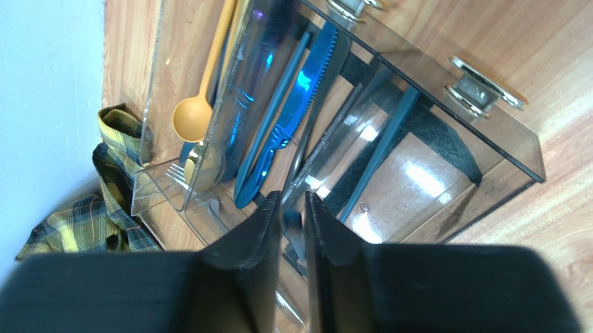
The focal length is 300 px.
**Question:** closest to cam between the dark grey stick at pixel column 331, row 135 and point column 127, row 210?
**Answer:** The dark grey stick at pixel column 331, row 135

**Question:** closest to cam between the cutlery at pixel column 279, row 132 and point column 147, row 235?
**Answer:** The cutlery at pixel column 279, row 132

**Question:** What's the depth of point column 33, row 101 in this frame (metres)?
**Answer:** Approx. 0.392 m

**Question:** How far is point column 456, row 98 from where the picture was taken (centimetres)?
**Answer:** Approx. 13.6 cm

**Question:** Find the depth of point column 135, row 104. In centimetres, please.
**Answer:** Approx. 40.3 cm

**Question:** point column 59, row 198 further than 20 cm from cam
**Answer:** Yep

